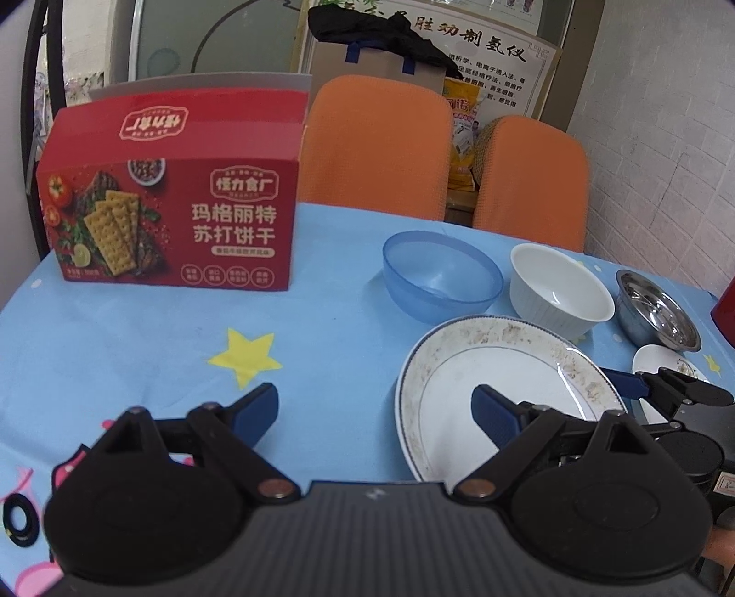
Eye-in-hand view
The depth of point [357, 164] is 74.8 cm.
Weighing the table at [137, 331] against point [483, 211] for camera distance, the nearer is the table at [137, 331].
The actual distance between the red cracker box at [174, 215] and the table at [137, 331] is close to 8.8 cm.
Between point [258, 519] and the red cracker box at [174, 215], the nearer to the camera turns out to be point [258, 519].
Going straight from point [206, 334] to point [452, 429] covers 17.5 cm.
Relative to the camera, point [452, 429] sits at a depth of 19.5 cm.
